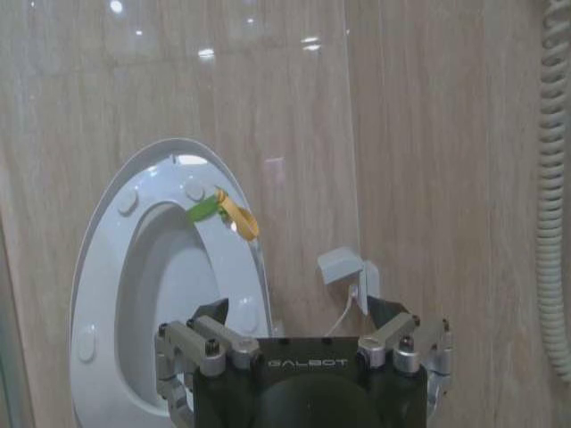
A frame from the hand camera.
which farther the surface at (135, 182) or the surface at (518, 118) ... the surface at (135, 182)
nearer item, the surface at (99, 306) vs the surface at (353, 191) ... the surface at (99, 306)
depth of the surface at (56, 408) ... 90.9 centimetres
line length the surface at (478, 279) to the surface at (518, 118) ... 17.8 centimetres
